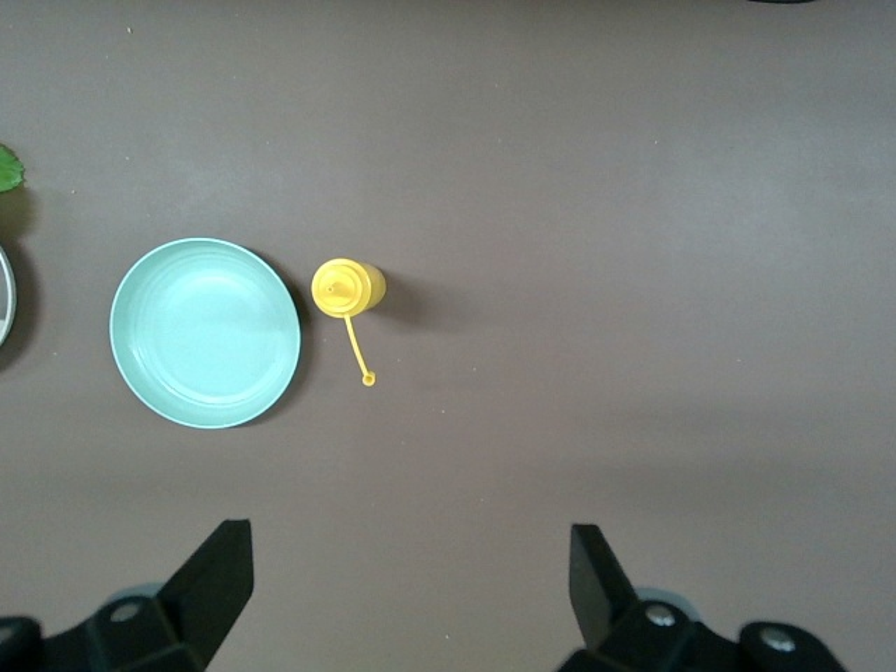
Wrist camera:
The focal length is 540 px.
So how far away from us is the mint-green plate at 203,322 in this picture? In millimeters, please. Around 574 millimeters.
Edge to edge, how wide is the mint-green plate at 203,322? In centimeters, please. That'd be about 19.7 centimeters.
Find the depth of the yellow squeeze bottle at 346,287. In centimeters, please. Depth: 42.3 centimeters.
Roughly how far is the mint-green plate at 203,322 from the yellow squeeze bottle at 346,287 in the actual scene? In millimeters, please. I'd say 237 millimeters.
